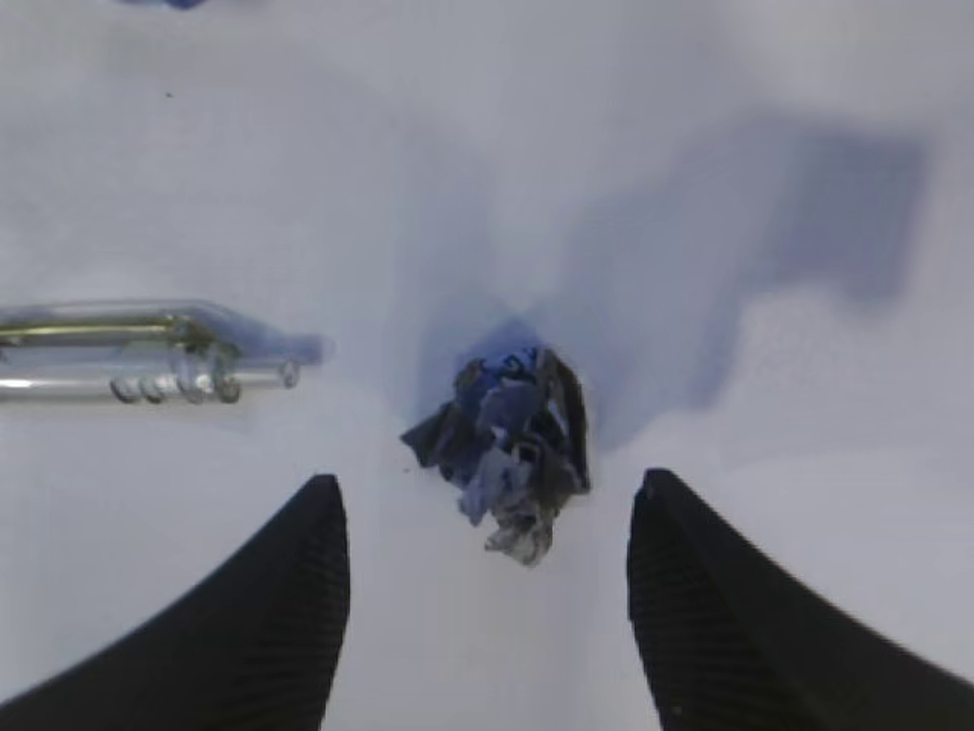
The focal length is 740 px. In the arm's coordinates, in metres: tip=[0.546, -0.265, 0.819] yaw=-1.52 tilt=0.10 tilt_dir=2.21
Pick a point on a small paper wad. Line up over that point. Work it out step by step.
Small paper wad: at (506, 448)
Going straight down, the gripper lands at: (482, 493)
Gap right in the picture: about 0.003 m
Gap up in the picture: about 0.007 m
Picture right, in the arm's axes = (cos(yaw), sin(yaw)) = (cos(-1.52), sin(-1.52)) = (0.051, -0.999)
Picture up, in the arm's axes = (-sin(yaw), cos(yaw)) = (0.999, 0.051)
Move = gap right * picture right + gap up * picture up = 0.003 * (0.051, -0.999) + 0.007 * (0.999, 0.051) = (0.007, -0.003) m
Goal = tip + move = (0.546, -0.265) + (0.007, -0.003) = (0.553, -0.268) m
Length of the move = sqrt(0.007^2 + (-0.003)^2) = 0.008 m
Already lined up (within 0.02 m)? 0.008 < 0.02, so yes
